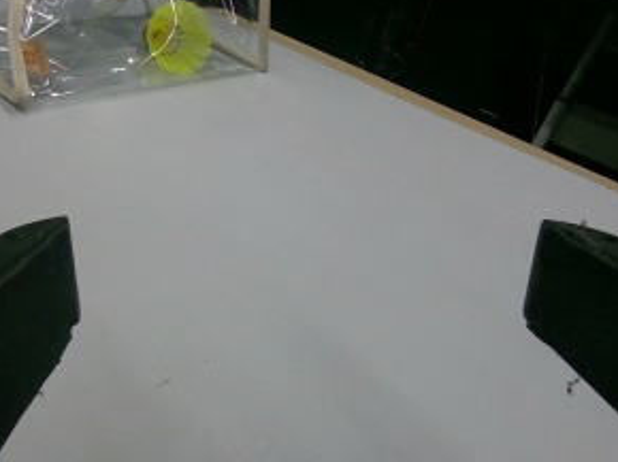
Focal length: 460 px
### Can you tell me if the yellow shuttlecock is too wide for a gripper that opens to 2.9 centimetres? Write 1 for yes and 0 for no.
1

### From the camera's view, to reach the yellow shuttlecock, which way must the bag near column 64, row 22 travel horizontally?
Right.

